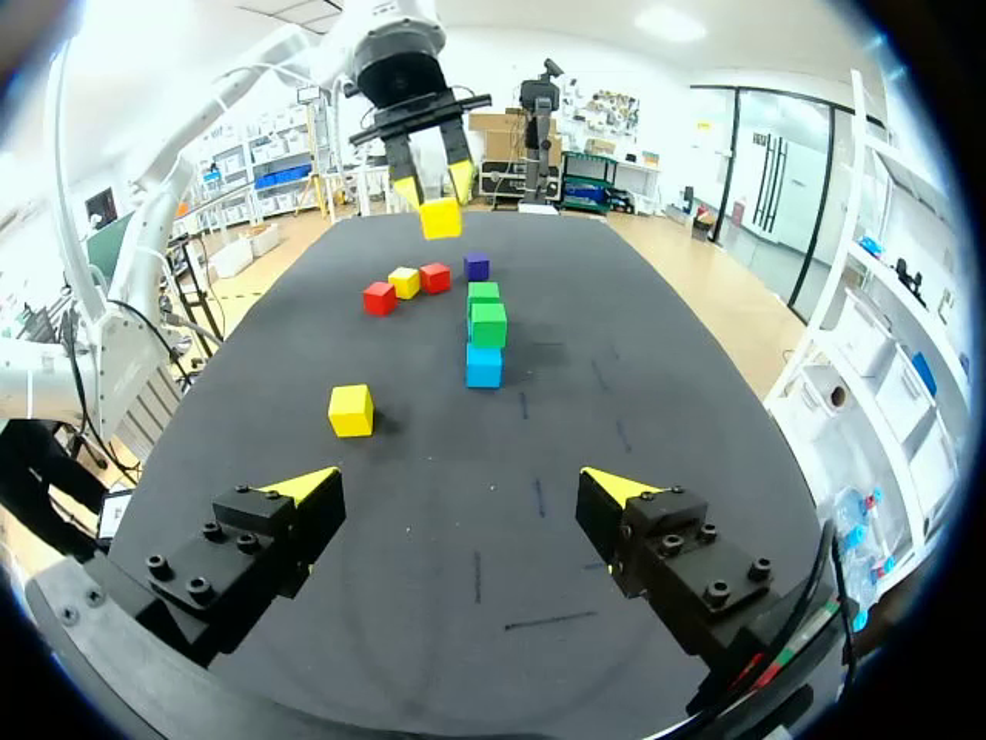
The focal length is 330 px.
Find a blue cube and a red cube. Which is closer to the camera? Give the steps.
Blue cube: pixel (484, 363), depth ≈ 28.2 cm
Red cube: pixel (381, 293), depth ≈ 37.3 cm
Depths: 28.2 < 37.3
Closer: blue cube
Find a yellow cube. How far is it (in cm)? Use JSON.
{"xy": [350, 404], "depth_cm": 24.0}
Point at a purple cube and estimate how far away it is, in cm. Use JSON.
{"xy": [478, 262], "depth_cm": 44.3}
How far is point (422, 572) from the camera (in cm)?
17.1
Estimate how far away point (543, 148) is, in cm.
211.6
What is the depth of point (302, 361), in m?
0.32
